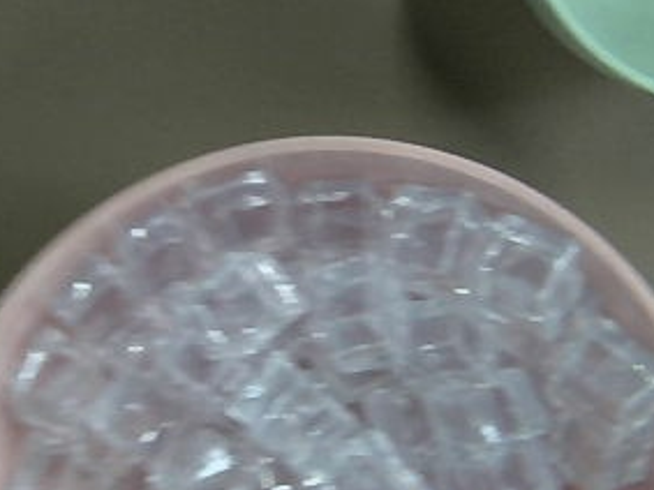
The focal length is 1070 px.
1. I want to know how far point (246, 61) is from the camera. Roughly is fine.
Measured from the camera, point (246, 61) is 34 cm away.
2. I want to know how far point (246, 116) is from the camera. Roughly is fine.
Measured from the camera, point (246, 116) is 34 cm away.
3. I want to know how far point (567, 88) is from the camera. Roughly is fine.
Measured from the camera, point (567, 88) is 36 cm away.
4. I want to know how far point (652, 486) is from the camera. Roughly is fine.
Measured from the camera, point (652, 486) is 29 cm away.
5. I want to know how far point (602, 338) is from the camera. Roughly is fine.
Measured from the camera, point (602, 338) is 28 cm away.
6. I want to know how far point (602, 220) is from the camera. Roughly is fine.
Measured from the camera, point (602, 220) is 37 cm away.
